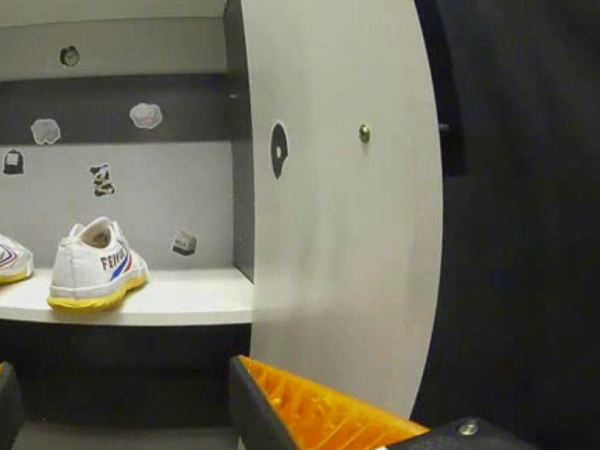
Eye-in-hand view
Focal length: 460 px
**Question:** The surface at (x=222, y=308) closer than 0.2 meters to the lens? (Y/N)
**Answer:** N.

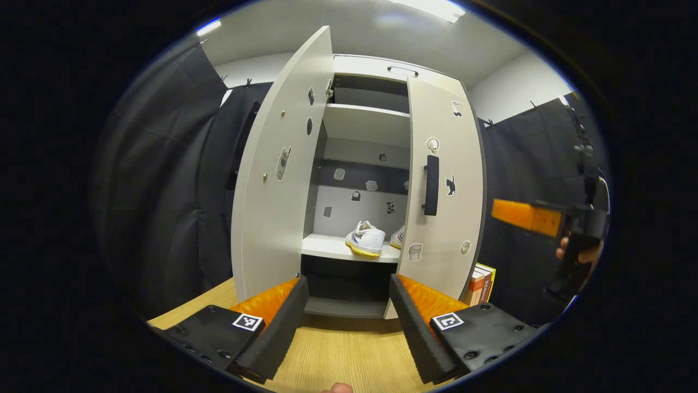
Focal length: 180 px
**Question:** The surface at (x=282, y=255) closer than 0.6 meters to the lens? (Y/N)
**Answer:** Y.

